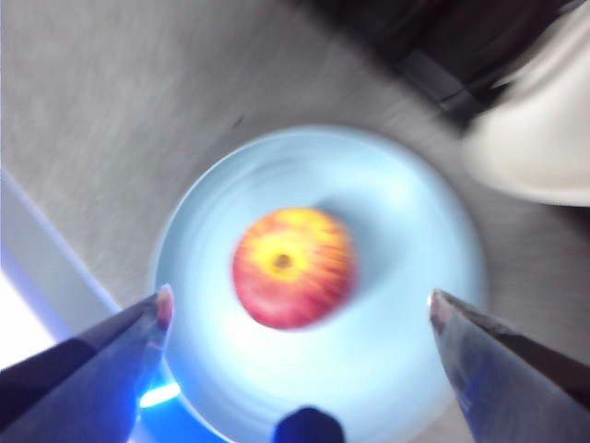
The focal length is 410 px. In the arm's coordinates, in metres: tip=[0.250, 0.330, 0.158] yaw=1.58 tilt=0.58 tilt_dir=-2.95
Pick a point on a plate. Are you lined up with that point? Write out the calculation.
Plate: pixel (406, 232)
Where the gripper would land: (317, 301)
Gap right in the picture ~ 0.052 m
Gap up in the picture ~ 0.046 m
Picture right, in the arm's axes = (cos(yaw), sin(yaw)) = (cos(1.58), sin(1.58)) = (-0.009, 1.000)
Picture up, in the arm's axes = (-sin(yaw), cos(yaw)) = (-1.000, -0.009)
Move = gap right * picture right + gap up * picture up = 0.052 * (-0.009, 1.000) + 0.046 * (-1.000, -0.009) = (-0.046, 0.052) m
New position = tip + move = (0.250, 0.330) + (-0.046, 0.052) = (0.204, 0.382) m
Distance to move = sqrt((-0.046)**2 + 0.052**2) = 0.069 m
Lined up (within 0.02 m)? 0.069 >= 0.02, so no
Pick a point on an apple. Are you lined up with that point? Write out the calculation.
Apple: pixel (293, 266)
Where the gripper would land: (317, 301)
Gap right in the picture ~ -0.012 m
Gap up in the picture ~ 0.017 m
Picture right, in the arm's axes = (cos(yaw), sin(yaw)) = (cos(1.58), sin(1.58)) = (-0.009, 1.000)
Picture up, in the arm's axes = (-sin(yaw), cos(yaw)) = (-1.000, -0.009)
Move = gap right * picture right + gap up * picture up = -0.012 * (-0.009, 1.000) + 0.017 * (-1.000, -0.009) = (-0.017, -0.012) m
New position = tip + move = (0.250, 0.330) + (-0.017, -0.012) = (0.233, 0.318) m
Distance to move = sqrt((-0.017)**2 + (-0.012)**2) = 0.021 m
Lined up (within 0.02 m)? 0.021 >= 0.02, so no
